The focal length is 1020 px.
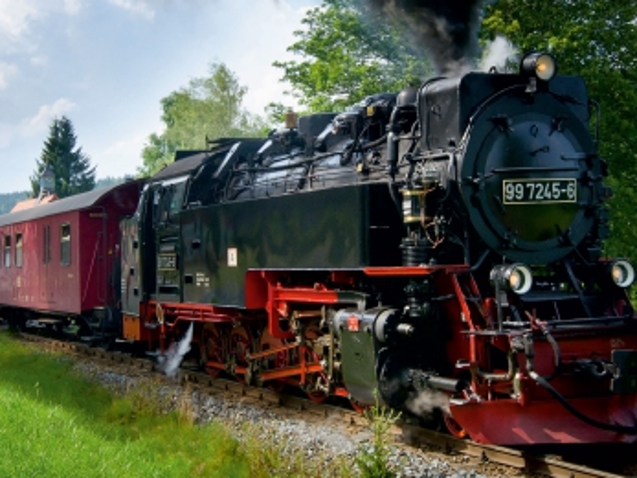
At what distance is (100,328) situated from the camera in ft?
60.7

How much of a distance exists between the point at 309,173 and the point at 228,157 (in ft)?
9.16

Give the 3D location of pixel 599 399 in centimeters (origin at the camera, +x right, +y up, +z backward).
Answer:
(232, -132, -862)

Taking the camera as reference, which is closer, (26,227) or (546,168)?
(546,168)

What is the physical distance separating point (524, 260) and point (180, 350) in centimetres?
707

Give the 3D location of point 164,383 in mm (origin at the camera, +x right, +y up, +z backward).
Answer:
(-2066, -1919, -13775)

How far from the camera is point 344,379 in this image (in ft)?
33.2

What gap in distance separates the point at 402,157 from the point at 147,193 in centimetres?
731

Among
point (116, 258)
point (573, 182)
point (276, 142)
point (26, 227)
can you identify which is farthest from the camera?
point (26, 227)

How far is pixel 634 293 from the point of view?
25.6 metres

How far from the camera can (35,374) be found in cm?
1545

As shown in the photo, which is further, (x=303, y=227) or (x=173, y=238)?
(x=173, y=238)

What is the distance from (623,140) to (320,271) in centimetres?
1435

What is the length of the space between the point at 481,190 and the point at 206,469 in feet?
11.8

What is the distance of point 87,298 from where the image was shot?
1842 centimetres

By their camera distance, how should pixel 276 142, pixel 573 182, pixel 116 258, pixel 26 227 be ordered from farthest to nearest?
1. pixel 26 227
2. pixel 116 258
3. pixel 276 142
4. pixel 573 182

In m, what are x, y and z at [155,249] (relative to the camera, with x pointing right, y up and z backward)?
(-2.59, -0.15, -16.21)

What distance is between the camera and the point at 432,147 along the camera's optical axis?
373 inches

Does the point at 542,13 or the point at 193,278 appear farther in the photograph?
the point at 542,13

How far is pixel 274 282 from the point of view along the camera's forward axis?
11.8 meters

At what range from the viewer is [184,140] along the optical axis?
2003 inches

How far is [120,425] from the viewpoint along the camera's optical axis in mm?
11644

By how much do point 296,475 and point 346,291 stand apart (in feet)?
6.74
